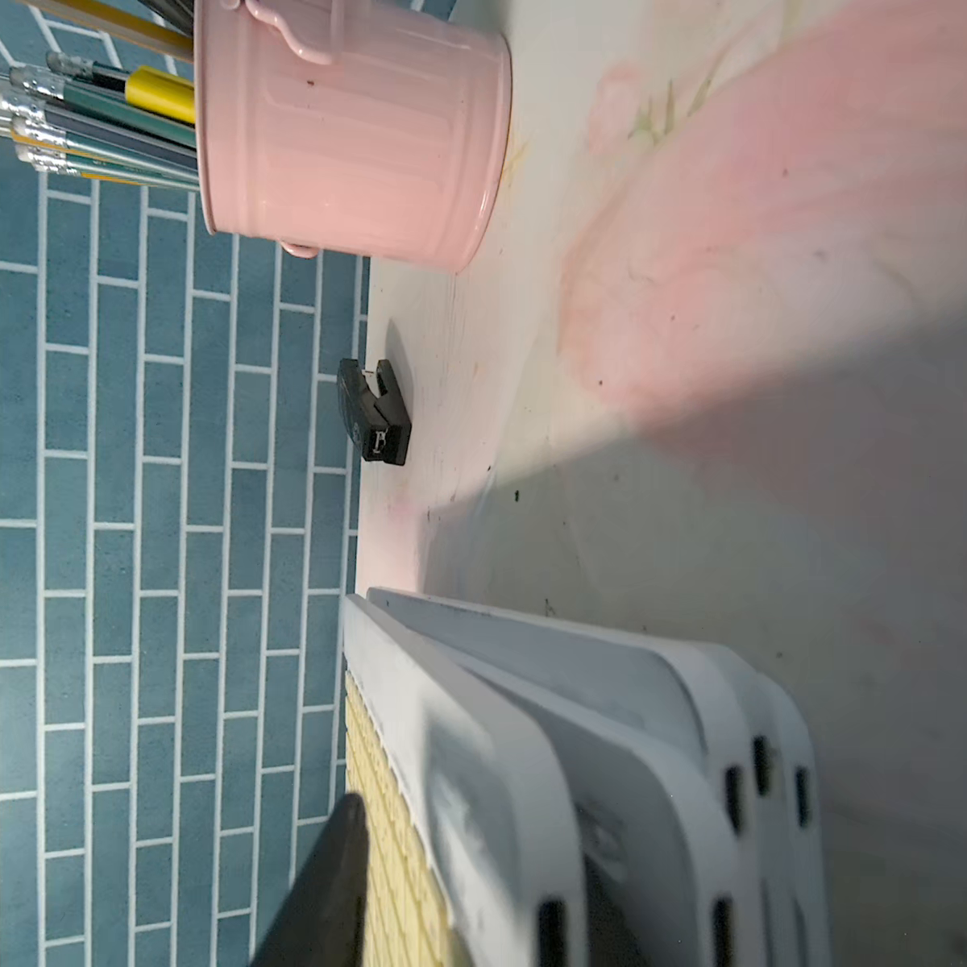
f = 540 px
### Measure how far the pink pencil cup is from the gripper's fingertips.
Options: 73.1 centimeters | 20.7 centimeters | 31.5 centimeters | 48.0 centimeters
20.7 centimeters

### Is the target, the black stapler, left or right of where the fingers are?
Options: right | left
left

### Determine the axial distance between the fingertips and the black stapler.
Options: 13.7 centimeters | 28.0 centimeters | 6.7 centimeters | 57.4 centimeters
28.0 centimeters

